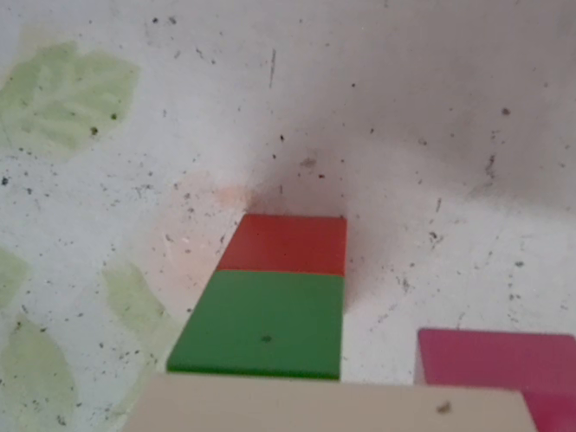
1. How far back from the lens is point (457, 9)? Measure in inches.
6.2 inches
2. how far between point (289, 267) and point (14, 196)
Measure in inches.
3.8 inches
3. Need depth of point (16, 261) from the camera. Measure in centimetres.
19.7 centimetres
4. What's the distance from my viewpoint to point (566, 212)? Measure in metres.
0.169 metres
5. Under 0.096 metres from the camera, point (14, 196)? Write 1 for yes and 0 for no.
0
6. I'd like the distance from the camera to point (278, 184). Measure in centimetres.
17.8 centimetres
